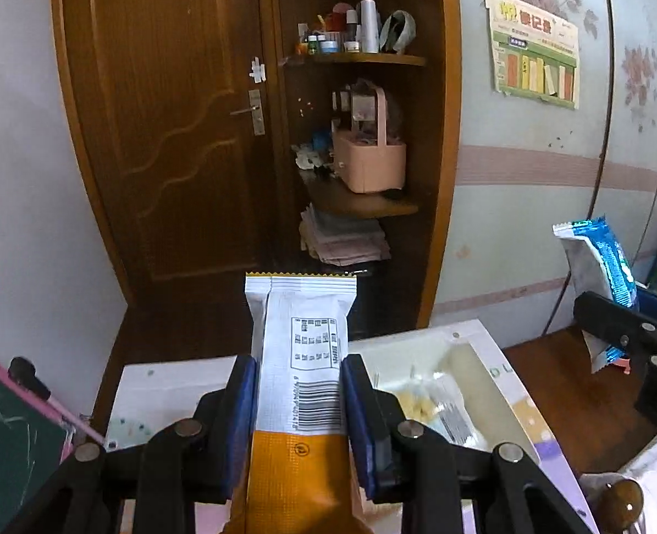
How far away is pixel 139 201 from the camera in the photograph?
1.301 m

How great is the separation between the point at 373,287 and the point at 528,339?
2.772 feet

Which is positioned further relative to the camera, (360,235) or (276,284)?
(360,235)

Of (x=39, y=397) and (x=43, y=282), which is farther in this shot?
(x=43, y=282)

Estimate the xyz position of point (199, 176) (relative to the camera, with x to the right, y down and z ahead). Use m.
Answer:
(-0.536, -0.385, 1.315)

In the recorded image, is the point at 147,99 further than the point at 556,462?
Yes

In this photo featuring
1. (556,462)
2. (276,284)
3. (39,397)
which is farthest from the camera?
(39,397)

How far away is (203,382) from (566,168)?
1.223 meters

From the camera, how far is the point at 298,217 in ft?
4.905

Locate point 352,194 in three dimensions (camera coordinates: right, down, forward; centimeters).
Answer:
(7.4, -21.8, 101.1)

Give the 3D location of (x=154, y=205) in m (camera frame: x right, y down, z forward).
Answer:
(-0.756, -0.279, 1.330)

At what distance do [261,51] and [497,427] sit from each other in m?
1.351

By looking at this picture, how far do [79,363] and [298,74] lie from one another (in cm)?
140.5

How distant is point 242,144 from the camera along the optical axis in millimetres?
1286

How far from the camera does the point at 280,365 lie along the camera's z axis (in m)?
0.116

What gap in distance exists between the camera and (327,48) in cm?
89.6

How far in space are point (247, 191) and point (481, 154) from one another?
0.959 metres

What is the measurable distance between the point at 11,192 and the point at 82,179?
0.505 meters

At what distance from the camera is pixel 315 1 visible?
999 millimetres

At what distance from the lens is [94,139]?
1099mm

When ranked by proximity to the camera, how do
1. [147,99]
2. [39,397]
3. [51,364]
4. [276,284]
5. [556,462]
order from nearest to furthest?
[276,284]
[556,462]
[39,397]
[51,364]
[147,99]

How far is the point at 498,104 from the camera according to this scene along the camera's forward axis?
0.758m

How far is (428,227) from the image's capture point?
931 mm
